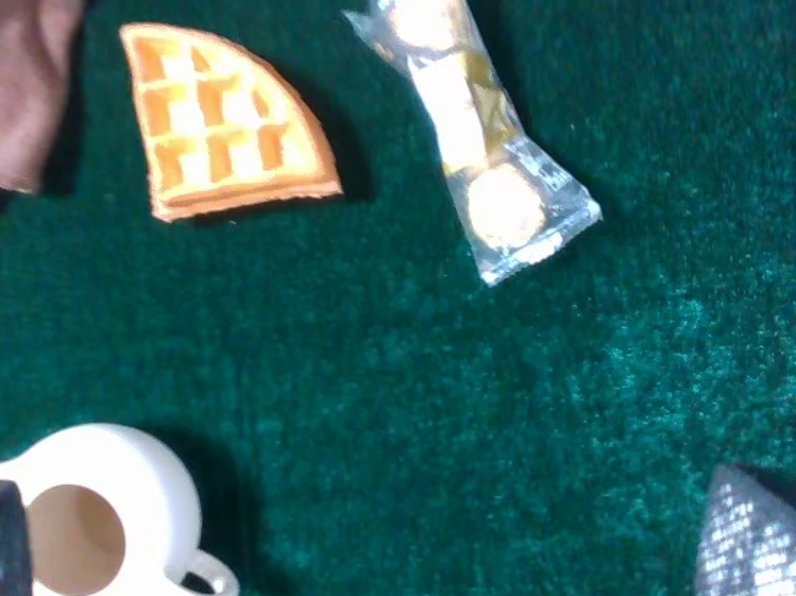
> Please work out how wide the orange waffle wedge is.
(A) 0.12 m (B) 0.07 m (C) 0.04 m
(B)
> How far does the camera sit from the packet?
(A) 0.37 m (B) 1.69 m (C) 0.79 m
(A)
